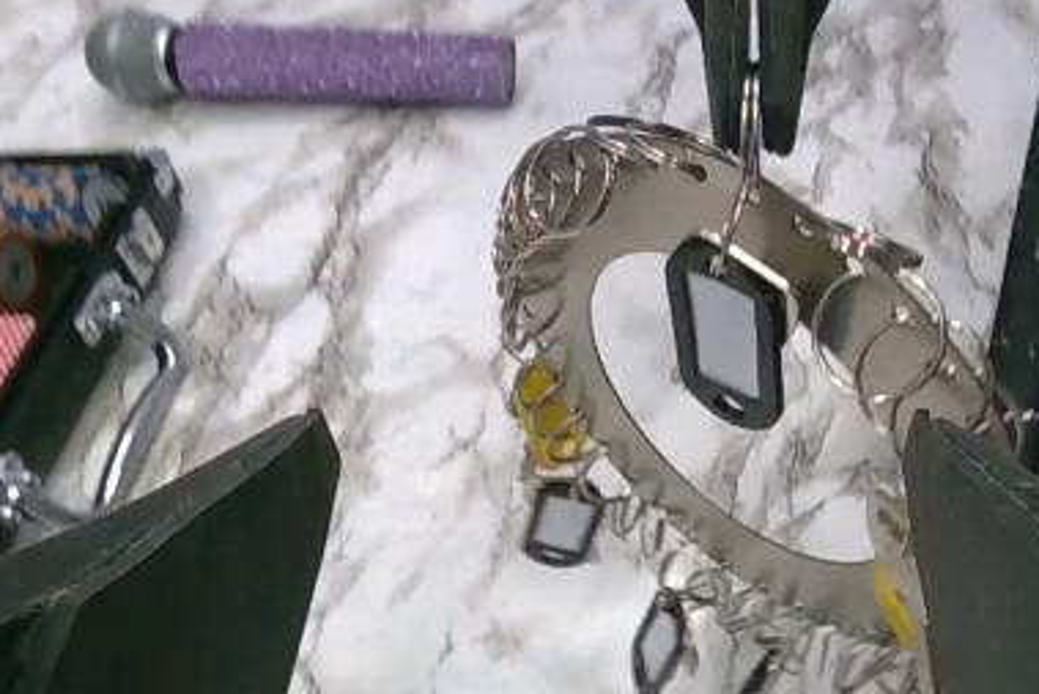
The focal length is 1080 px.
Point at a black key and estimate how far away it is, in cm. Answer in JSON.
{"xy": [730, 314], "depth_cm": 18.8}
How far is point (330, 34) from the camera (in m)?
0.58
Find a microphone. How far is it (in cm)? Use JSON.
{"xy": [146, 58], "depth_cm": 58.2}
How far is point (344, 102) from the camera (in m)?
0.60
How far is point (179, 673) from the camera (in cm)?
10.4
